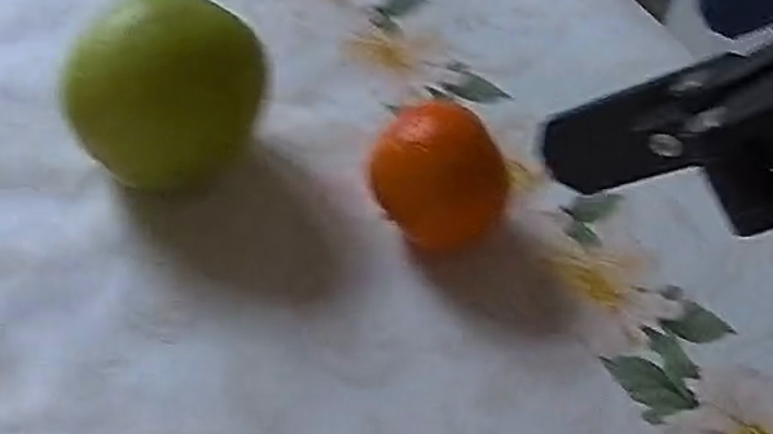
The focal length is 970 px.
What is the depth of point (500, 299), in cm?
23.4
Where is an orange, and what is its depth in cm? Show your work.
Pixel: (436, 170)
Edge pixels: (397, 114), (480, 239)
Apparent size = √((480 − 397)² + (239 − 114)²) = 150 px
Physical size ≈ 3.5 cm
Distance from the camera = focal length × physical size ÷ apparent size = 970 × 3.5 ÷ 150 = 22.6 cm
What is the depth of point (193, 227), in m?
0.231
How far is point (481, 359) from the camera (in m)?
0.223
